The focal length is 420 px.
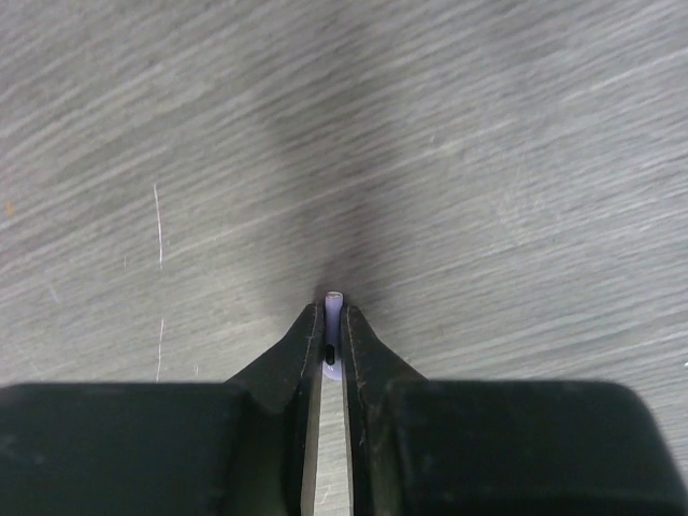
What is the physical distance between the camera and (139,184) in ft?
0.451

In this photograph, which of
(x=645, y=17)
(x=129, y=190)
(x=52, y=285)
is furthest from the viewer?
(x=52, y=285)

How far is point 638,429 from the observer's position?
0.031 metres

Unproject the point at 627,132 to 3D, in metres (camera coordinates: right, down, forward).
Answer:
(0.081, -0.036, 0.117)

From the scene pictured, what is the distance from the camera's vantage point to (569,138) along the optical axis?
0.390ft

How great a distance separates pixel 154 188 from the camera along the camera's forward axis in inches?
5.41

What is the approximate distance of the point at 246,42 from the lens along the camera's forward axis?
116mm

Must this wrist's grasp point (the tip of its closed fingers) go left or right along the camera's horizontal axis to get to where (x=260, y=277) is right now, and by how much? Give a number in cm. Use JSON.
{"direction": "left", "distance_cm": 2.5}

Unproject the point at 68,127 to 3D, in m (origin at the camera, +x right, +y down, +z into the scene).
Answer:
(-0.085, -0.043, 0.131)

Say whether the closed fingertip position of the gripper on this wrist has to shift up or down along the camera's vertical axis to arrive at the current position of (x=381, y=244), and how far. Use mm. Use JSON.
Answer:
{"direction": "up", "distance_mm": 24}

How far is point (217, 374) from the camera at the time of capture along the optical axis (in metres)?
0.170

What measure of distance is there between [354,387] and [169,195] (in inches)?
3.71

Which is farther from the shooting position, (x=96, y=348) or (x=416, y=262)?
(x=96, y=348)

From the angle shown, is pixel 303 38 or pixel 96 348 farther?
pixel 96 348

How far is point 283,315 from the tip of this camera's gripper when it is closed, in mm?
19

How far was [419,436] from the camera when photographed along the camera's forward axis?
33 mm

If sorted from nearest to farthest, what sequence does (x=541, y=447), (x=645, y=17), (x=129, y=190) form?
(x=541, y=447) < (x=645, y=17) < (x=129, y=190)

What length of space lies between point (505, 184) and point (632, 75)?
1.62 inches

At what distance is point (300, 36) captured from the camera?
11.4 cm

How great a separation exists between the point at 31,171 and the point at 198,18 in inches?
3.05

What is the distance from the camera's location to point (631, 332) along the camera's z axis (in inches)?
5.67

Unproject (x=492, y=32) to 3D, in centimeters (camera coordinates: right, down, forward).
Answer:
(4.0, -6.0, 10.9)

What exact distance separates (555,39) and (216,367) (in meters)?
0.157

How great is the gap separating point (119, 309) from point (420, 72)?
0.442ft

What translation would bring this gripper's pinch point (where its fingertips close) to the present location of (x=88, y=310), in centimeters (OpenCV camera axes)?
(-9.4, 0.0, 1.3)

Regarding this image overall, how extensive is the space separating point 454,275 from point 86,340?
145 mm

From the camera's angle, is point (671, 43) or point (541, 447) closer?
point (541, 447)
